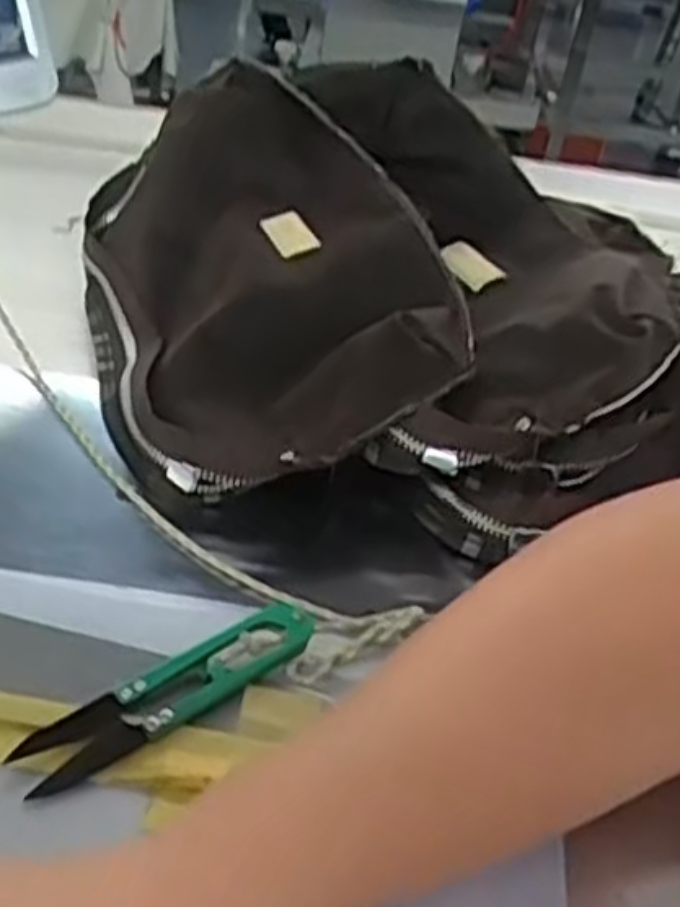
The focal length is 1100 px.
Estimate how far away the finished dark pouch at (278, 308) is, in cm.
48.8
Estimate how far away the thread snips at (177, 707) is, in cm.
34.6
